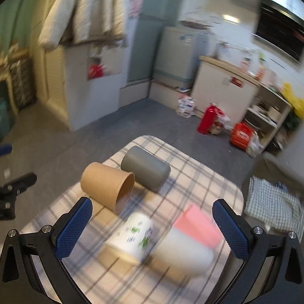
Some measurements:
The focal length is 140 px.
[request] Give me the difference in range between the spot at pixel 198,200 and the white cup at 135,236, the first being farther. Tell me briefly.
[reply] 139mm more distance.
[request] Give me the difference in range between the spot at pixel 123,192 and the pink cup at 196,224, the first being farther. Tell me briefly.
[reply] 53mm more distance.
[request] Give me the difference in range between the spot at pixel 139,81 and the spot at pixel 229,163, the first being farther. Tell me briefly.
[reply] 417mm more distance.
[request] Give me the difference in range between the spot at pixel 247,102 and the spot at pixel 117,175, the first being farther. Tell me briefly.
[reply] 1074mm more distance.
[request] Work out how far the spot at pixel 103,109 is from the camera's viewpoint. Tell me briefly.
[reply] Estimated at 1384mm.
